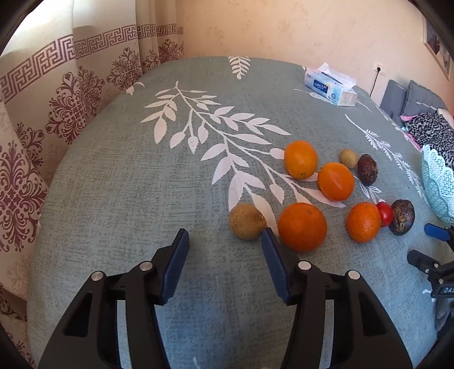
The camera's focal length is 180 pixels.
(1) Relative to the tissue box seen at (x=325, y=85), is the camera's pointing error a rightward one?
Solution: no
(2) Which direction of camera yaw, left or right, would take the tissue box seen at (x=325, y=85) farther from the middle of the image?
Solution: left
